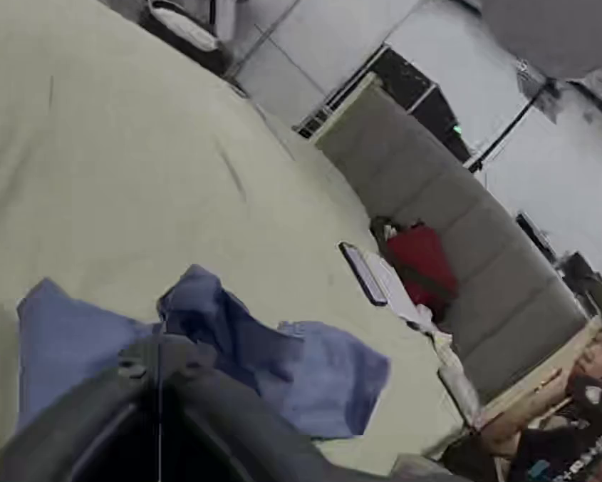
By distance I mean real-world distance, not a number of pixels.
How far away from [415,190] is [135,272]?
1109mm

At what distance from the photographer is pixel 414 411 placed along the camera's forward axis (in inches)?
26.57

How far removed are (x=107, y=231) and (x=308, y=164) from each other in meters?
0.95

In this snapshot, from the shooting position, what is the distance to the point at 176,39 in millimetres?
2281

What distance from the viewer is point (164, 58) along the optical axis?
89.5 centimetres

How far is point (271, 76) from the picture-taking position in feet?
10.96

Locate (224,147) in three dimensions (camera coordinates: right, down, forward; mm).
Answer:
(-144, -179, 759)

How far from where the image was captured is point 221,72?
2639 mm

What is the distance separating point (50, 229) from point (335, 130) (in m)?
1.38

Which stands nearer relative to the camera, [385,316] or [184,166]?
[184,166]

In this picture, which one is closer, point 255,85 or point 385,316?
point 385,316

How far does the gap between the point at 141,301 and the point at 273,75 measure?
3357mm

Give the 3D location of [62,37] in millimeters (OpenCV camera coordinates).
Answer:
(-382, -336, 524)

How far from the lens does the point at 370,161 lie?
1.43 metres

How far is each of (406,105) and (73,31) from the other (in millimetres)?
4318

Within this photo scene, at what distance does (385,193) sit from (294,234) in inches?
27.56

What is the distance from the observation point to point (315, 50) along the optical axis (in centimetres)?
313.8

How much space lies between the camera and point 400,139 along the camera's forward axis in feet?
4.50

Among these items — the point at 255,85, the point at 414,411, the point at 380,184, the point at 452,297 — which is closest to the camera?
the point at 414,411

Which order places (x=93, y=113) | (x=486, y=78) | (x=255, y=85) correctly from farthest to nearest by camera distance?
(x=486, y=78) > (x=255, y=85) > (x=93, y=113)

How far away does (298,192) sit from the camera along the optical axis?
3.146 ft

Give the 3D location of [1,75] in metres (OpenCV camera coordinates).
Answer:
(-0.328, -0.181, 0.336)

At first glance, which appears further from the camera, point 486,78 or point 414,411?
point 486,78
